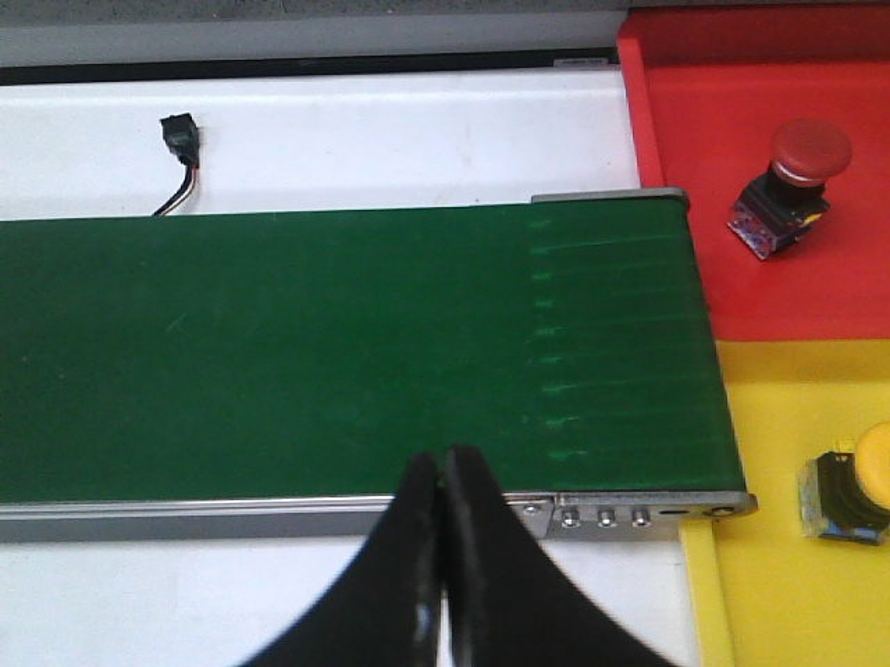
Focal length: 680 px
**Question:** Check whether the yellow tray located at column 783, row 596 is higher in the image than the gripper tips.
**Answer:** No.

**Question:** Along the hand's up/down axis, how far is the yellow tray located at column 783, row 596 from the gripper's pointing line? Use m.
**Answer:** Down: 0.16m.

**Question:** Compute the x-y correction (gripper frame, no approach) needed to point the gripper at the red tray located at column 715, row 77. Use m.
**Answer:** Right: 0.18m; up: 0.06m.

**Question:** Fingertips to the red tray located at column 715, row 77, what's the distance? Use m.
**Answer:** 0.45m.

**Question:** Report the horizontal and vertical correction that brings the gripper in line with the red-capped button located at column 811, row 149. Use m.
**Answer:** Right: 0.18m; up: 0.03m.

